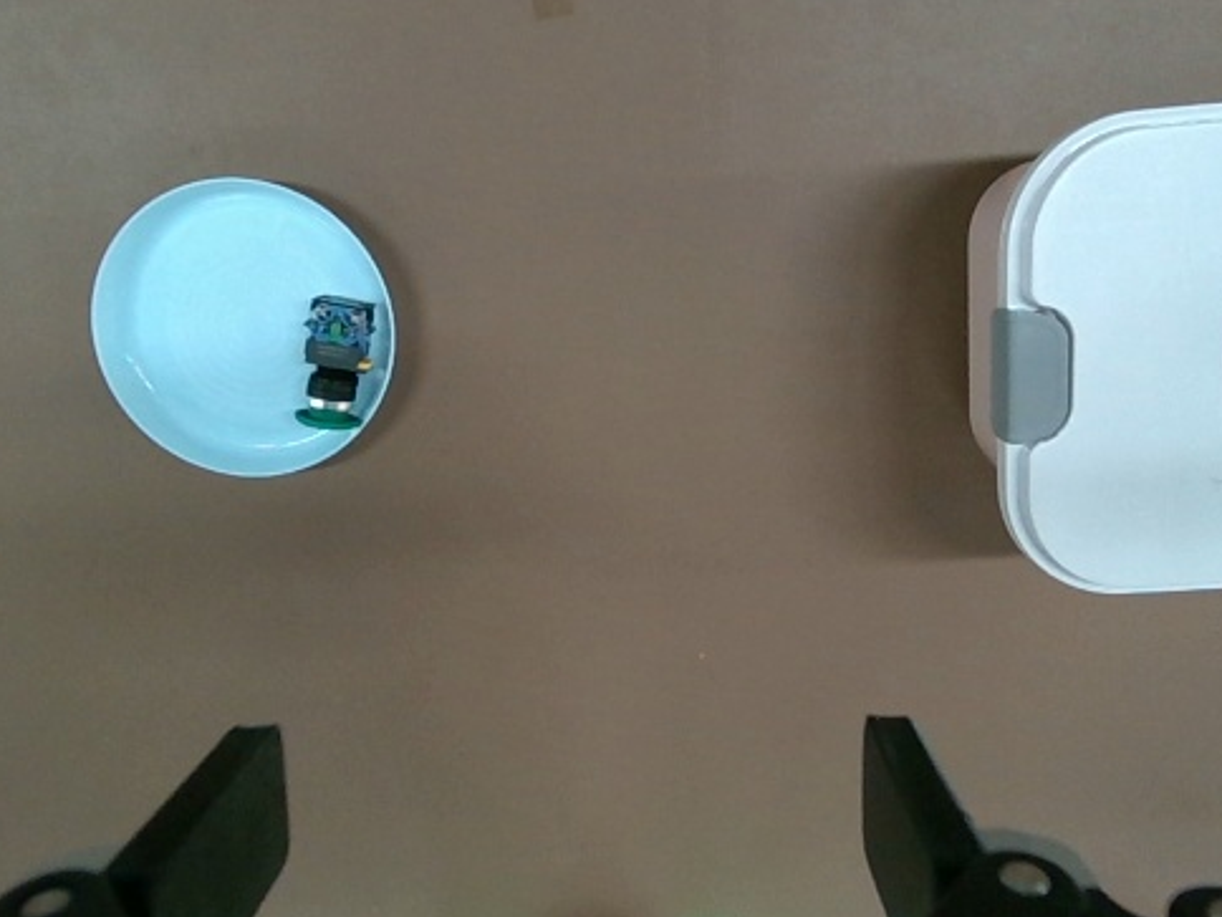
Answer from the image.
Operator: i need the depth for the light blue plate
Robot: 61 centimetres
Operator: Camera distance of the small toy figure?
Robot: 59 centimetres
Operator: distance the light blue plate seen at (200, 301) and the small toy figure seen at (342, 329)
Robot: 10 centimetres
